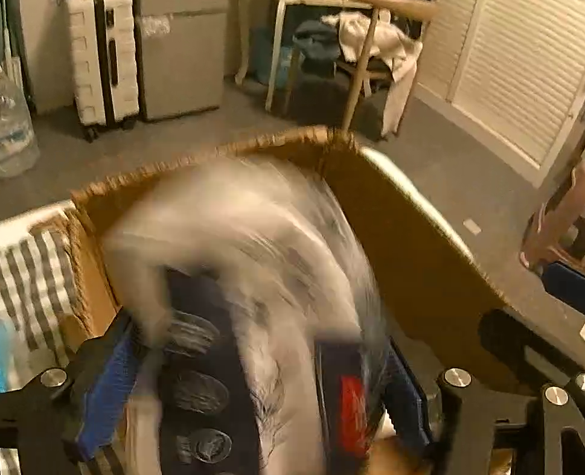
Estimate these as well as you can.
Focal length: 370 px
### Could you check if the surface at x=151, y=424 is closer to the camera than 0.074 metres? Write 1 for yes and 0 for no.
0

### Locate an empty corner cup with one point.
Can't see any empty corner cup

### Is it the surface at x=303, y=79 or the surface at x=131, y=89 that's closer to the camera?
The surface at x=131, y=89

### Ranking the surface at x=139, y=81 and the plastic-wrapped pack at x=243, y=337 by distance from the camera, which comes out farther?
The surface at x=139, y=81

